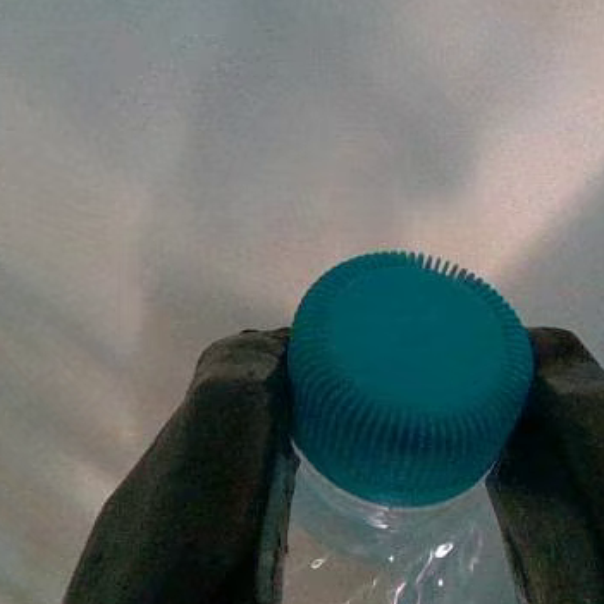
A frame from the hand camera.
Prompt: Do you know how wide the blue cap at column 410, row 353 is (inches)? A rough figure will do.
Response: That'd be about 1in.

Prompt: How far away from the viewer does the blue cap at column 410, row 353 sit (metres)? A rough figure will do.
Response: It's about 0.08m away.

